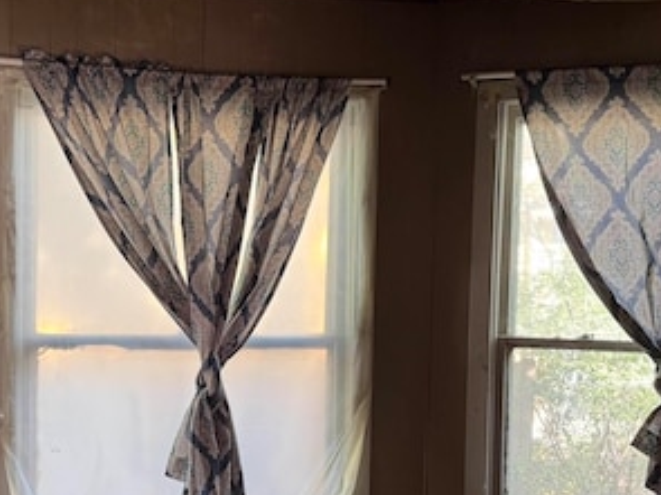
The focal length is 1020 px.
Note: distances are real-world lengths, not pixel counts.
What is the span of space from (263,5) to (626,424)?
6.71 ft

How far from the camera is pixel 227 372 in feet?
12.3

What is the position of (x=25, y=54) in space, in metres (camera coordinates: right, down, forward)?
(-1.07, -0.67, 3.54)

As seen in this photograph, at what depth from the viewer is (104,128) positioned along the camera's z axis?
3.57 meters

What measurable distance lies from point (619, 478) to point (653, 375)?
400 millimetres

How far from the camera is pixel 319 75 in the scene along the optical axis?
3.91m

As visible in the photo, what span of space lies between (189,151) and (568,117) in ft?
4.48

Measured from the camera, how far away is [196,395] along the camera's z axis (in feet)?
11.7

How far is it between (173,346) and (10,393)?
2.01 ft

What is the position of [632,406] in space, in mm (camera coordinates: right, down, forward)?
(1094, 583, 3758)

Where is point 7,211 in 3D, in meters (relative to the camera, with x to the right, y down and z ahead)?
(-1.15, -0.13, 3.55)

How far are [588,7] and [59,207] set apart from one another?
6.73 ft

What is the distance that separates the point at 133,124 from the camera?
3.61 metres

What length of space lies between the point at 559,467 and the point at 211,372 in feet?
4.45

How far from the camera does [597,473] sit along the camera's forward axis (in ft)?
12.4

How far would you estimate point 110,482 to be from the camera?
3.61m

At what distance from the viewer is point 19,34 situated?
3594 mm

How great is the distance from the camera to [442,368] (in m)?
3.97
